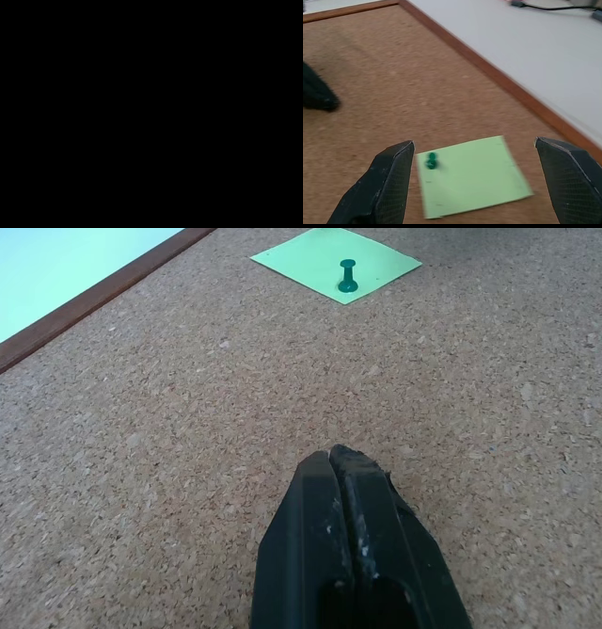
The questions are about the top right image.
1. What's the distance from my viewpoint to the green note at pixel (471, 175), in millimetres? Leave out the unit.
156
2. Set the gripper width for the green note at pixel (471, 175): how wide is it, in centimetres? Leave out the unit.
5
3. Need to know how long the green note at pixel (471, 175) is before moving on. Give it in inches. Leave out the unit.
3
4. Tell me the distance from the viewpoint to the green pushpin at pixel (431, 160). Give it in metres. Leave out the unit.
0.16
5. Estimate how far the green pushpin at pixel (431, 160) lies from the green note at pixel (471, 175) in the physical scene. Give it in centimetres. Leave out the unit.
3
